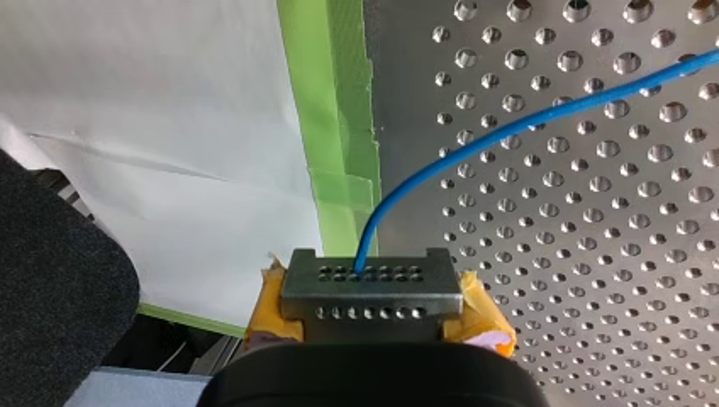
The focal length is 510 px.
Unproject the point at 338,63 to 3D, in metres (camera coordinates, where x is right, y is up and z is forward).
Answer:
(-0.011, 0.072, 0.239)

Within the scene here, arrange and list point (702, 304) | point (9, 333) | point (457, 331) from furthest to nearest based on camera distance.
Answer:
1. point (9, 333)
2. point (702, 304)
3. point (457, 331)

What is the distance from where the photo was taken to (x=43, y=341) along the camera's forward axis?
45.4cm

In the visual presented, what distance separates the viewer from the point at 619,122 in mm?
211

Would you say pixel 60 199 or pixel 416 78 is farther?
pixel 60 199

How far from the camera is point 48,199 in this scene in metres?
0.456

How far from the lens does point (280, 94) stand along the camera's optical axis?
26.6 cm

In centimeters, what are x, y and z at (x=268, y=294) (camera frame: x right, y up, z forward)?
(-2.3, -1.9, 12.7)

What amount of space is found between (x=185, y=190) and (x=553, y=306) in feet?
0.858

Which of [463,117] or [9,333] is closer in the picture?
[463,117]

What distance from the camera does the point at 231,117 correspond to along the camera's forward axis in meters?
0.296

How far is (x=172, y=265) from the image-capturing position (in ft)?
1.505

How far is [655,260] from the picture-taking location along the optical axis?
256mm

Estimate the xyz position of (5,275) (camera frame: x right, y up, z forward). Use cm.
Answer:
(-30.3, -4.9, 43.6)

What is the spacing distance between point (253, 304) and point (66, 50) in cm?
23.9

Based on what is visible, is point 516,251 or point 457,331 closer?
point 457,331

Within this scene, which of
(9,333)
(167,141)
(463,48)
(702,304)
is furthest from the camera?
(9,333)

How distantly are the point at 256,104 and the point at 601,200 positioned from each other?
0.182m

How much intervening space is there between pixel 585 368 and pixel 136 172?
34.9 cm

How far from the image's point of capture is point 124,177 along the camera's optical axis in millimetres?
399

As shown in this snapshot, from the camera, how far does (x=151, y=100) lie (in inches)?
12.55

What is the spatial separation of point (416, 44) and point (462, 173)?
7.2cm

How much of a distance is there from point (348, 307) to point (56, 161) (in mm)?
408
